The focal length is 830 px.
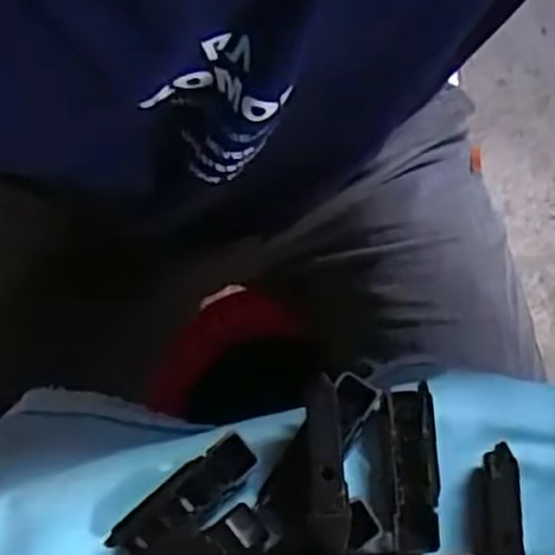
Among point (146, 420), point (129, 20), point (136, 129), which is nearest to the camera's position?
point (129, 20)

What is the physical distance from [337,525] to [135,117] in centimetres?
21.8

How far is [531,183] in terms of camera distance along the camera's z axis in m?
1.26

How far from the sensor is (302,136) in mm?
426

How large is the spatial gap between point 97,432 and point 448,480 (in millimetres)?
215

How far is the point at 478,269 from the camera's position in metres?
0.63

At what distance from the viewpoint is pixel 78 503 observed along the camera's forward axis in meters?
0.34

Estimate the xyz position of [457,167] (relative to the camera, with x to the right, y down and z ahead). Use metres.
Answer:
(0.143, -0.087, 0.653)

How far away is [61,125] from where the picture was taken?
39.4 centimetres

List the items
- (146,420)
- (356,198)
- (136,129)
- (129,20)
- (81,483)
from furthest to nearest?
1. (356,198)
2. (146,420)
3. (136,129)
4. (81,483)
5. (129,20)

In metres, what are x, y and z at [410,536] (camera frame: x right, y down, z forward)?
(0.053, 0.102, 0.324)

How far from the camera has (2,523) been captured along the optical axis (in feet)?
1.14

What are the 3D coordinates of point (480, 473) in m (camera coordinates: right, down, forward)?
(0.083, 0.080, 0.335)

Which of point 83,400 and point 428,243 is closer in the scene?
point 83,400

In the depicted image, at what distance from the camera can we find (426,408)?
1.114 ft

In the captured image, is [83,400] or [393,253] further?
[393,253]

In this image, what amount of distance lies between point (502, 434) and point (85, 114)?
0.772 feet

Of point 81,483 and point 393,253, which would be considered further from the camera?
point 393,253

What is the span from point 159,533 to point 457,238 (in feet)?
1.22

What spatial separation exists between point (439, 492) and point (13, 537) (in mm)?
175

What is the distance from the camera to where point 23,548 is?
1.125 ft

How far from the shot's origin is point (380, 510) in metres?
0.33

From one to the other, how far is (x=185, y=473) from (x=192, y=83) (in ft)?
0.57
